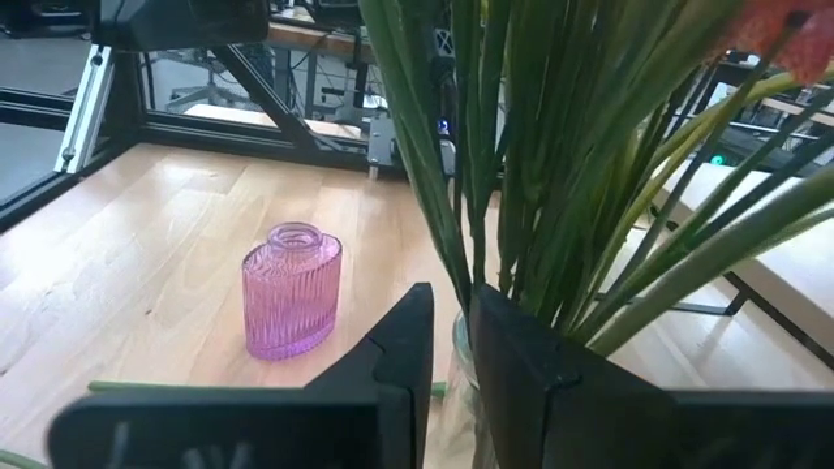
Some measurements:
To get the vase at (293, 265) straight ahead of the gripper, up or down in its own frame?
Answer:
Move the gripper down.
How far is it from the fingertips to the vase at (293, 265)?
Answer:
Something like 16.6 centimetres.
